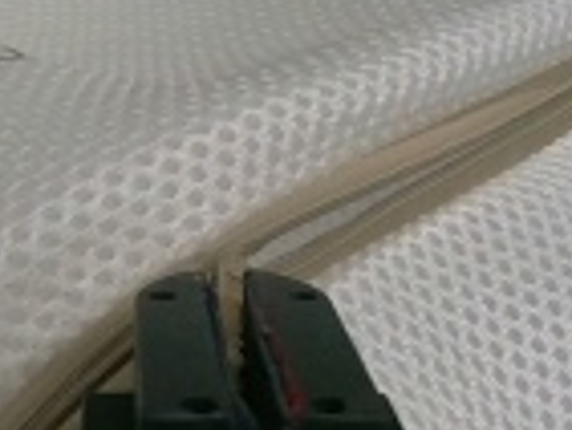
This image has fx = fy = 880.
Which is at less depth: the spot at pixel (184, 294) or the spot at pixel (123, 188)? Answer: The spot at pixel (184, 294).
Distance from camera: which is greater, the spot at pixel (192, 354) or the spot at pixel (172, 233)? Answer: The spot at pixel (172, 233).
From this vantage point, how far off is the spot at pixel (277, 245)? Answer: 15.6 centimeters.
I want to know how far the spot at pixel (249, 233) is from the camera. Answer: 14.8 centimeters.
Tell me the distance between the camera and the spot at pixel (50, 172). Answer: 13.8 centimeters.
